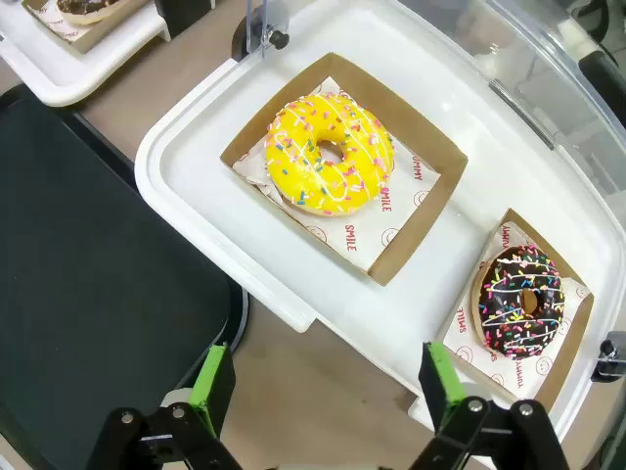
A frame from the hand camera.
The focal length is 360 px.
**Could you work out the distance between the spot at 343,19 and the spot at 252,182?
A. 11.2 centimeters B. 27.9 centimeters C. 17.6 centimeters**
C

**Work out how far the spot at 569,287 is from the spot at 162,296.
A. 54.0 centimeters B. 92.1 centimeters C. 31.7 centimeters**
C

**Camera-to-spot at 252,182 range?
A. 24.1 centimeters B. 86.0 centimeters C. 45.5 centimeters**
A

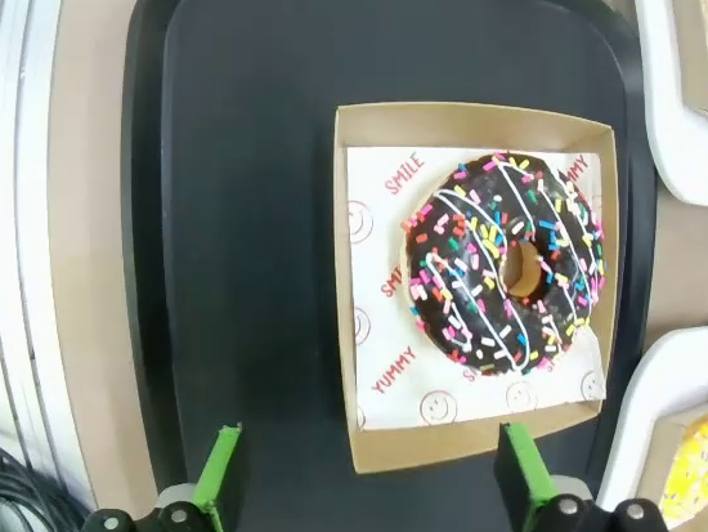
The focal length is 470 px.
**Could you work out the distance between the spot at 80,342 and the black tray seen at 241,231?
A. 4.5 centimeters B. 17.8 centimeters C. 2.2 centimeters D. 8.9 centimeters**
D

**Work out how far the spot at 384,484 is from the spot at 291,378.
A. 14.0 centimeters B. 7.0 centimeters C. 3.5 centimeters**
B

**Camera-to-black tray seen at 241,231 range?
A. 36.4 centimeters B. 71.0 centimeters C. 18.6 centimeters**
C

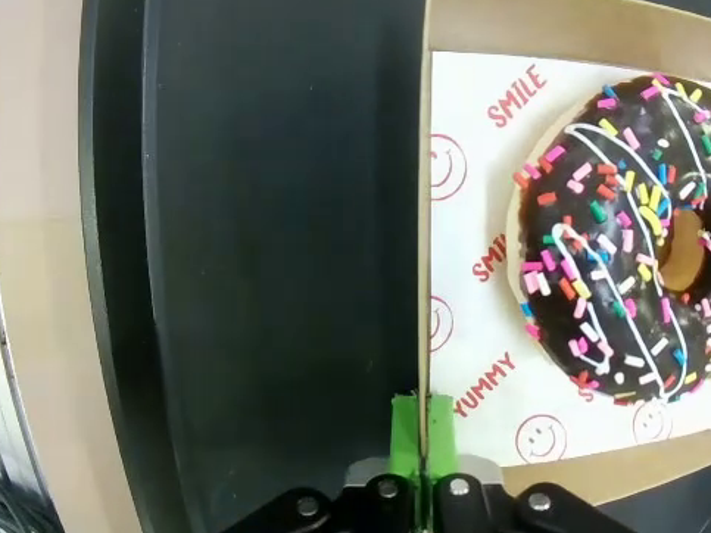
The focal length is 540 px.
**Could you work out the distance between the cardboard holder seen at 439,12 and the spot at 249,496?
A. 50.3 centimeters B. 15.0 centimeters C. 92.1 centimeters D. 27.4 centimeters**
B

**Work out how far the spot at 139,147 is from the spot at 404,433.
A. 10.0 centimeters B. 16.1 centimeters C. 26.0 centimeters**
A

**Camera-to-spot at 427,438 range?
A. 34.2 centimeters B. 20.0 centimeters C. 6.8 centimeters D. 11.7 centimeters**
D

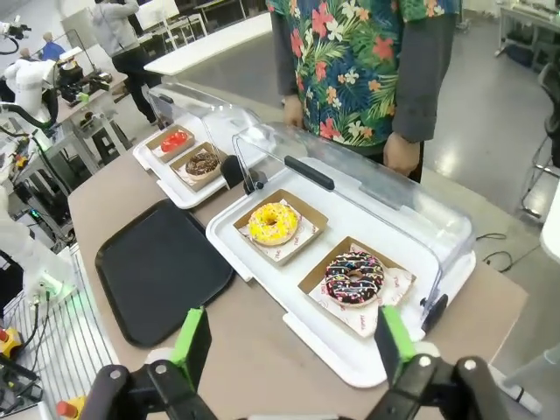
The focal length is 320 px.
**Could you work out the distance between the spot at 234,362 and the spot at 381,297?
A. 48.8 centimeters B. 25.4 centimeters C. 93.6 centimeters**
B

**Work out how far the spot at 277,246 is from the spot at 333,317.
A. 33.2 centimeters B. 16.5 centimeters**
B

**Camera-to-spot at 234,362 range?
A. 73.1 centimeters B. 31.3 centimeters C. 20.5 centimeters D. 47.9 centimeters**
D

